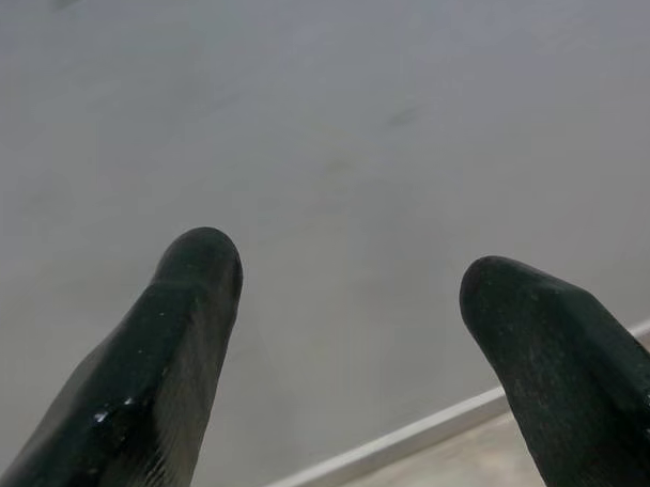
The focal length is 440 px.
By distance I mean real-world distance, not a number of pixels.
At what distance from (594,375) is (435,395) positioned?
2.465 feet

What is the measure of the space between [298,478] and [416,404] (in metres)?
0.239

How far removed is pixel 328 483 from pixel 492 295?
0.808m

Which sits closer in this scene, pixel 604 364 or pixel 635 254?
pixel 604 364

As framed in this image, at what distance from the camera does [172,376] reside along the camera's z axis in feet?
0.198

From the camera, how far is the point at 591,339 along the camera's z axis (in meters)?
0.064

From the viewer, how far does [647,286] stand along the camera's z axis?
803 mm

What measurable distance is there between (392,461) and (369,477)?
6.0 centimetres

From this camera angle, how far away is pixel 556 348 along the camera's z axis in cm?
6.8

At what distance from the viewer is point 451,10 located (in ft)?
1.284

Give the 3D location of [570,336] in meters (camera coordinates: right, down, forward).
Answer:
(0.037, 0.014, 0.066)

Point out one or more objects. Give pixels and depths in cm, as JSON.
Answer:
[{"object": "skirting strip", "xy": [432, 435], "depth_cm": 81.0}]

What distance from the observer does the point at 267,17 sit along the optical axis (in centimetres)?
34.2

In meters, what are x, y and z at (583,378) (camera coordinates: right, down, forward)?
(0.037, 0.020, 0.063)

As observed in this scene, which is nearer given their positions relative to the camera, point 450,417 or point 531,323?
point 531,323

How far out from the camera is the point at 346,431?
72.7cm

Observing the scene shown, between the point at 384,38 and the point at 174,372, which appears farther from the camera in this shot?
the point at 384,38

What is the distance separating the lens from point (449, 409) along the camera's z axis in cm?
79.1
